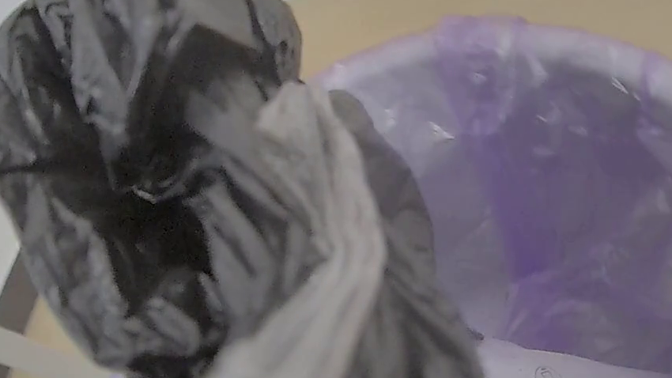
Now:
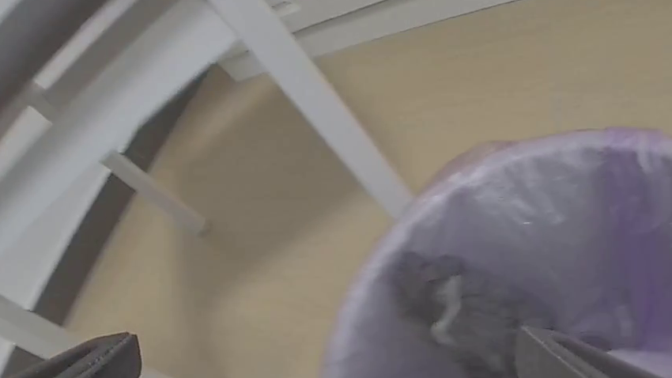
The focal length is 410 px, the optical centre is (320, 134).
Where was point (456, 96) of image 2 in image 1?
[391, 35]
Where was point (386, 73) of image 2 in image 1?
[324, 20]
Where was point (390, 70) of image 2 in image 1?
[327, 17]
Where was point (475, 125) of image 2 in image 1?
hidden
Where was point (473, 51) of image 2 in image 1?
out of view
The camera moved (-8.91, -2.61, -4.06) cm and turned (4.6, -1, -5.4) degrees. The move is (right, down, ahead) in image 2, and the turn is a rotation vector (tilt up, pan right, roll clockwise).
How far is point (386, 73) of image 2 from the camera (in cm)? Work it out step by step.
Same point in image 1: (324, 20)
Lens distortion: small
Without the rotation = (324, 20) rotated by (-4.6, 1, 5.4) degrees = (340, 56)
Shift in x = 340 - 386 = -46 px
Pixels from centre = 340 - 320 = 20 px
Depth = (focal length * move right - pixels from centre * move ahead) / shift = (410 * (-8.91) - 20 * (-4.06)) / (-46) = (-3653.1 - (-81.2)) / (-46) = -3571.9 / (-46) = 77.7 cm
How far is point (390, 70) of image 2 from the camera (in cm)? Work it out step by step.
Same point in image 1: (327, 17)
Lens distortion: small
Without the rotation = (327, 17) rotated by (-4.6, 1, 5.4) degrees = (343, 53)
Shift in x = 343 - 390 = -47 px
Pixels from centre = 343 - 320 = 23 px
Depth = (focal length * move right - pixels from centre * move ahead) / shift = (410 * (-8.91) - 23 * (-4.06)) / (-47) = (-3653.1 - (-93.38)) / (-47) = -3559.72 / (-47) = 75.7 cm
